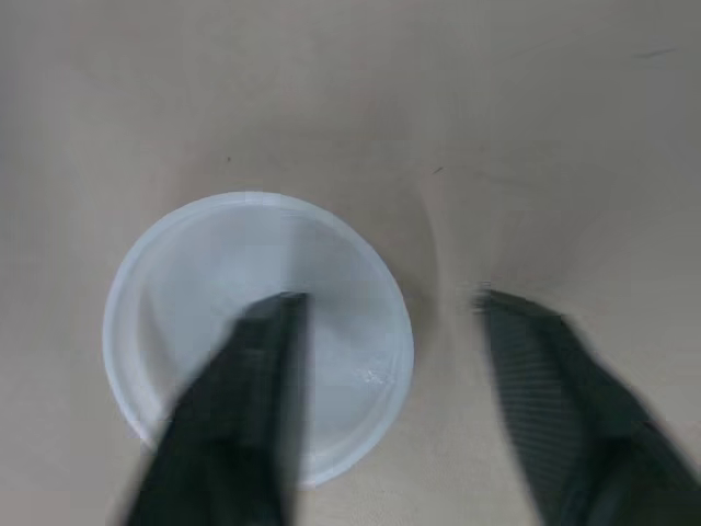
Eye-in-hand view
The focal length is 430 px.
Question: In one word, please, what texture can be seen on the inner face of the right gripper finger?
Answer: Ridged

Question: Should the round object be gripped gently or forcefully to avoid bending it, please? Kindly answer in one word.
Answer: Gently

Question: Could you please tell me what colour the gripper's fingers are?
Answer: The gripper's fingers are black.

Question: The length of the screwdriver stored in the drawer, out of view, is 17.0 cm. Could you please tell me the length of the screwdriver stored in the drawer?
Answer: 17.0 cm

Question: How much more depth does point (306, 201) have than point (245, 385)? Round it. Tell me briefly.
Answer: by 4 cm

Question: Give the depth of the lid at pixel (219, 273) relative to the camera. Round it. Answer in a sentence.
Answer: I'd say 10 cm.

